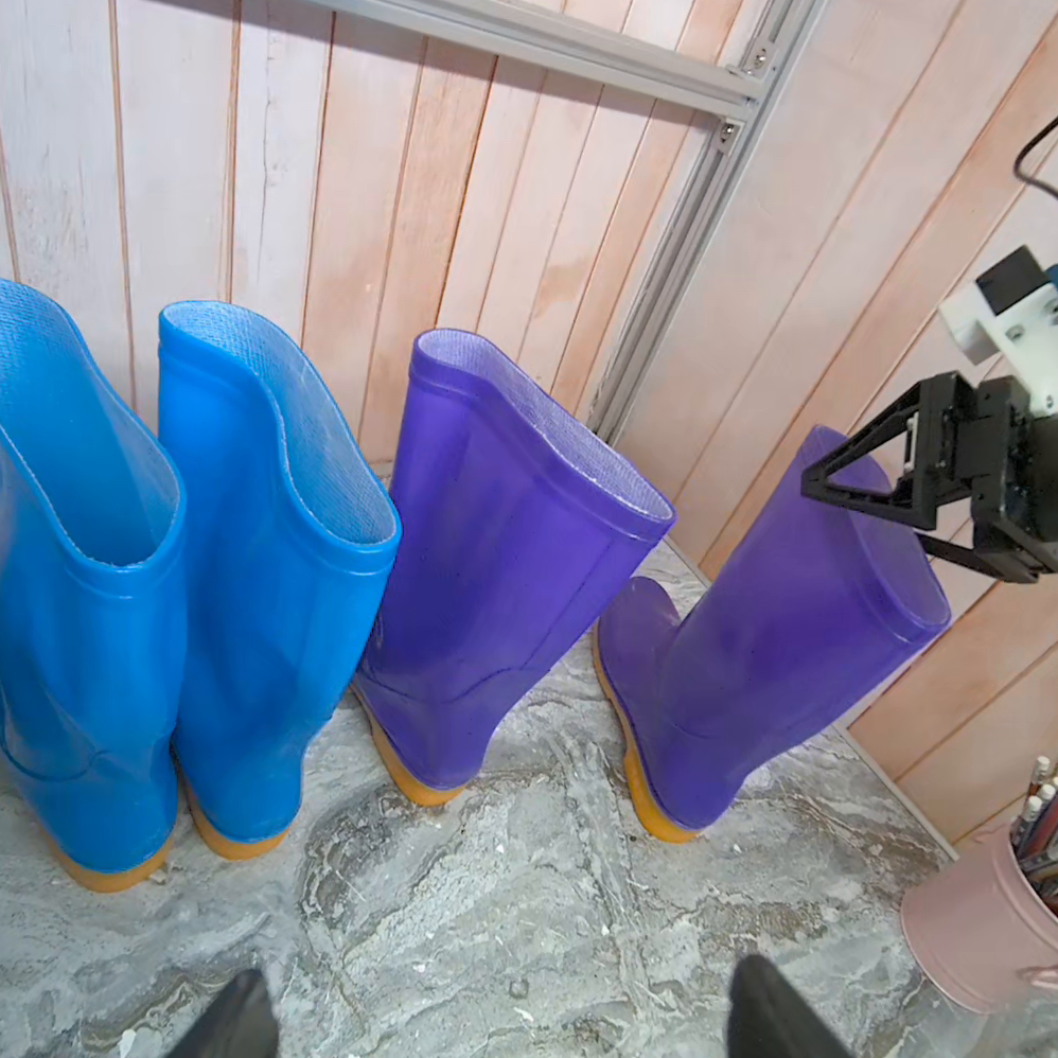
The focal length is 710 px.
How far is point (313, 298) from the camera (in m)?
0.608
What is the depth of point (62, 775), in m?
0.335
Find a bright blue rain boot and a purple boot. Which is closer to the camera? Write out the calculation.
Bright blue rain boot: pixel (65, 612), depth ≈ 25.1 cm
Purple boot: pixel (821, 607), depth ≈ 40.7 cm
Depths: 25.1 < 40.7
Answer: bright blue rain boot
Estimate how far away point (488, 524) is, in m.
0.375
